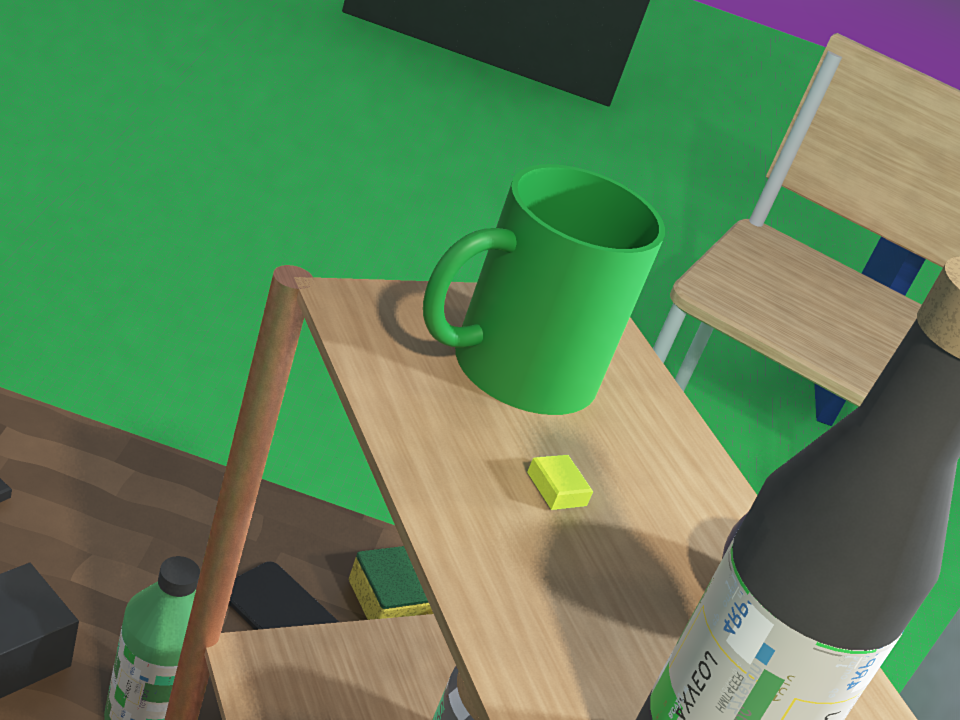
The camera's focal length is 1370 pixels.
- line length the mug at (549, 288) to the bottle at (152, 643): 1.8 ft
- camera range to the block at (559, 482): 2.0 ft
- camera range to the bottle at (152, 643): 3.4 ft
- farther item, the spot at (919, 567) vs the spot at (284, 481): the spot at (284, 481)
